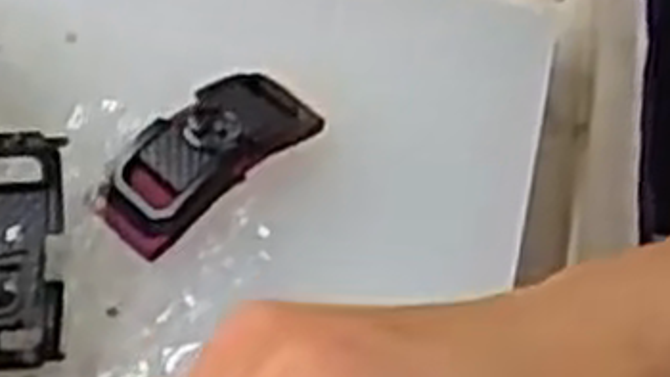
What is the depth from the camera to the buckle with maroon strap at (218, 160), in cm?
39.7
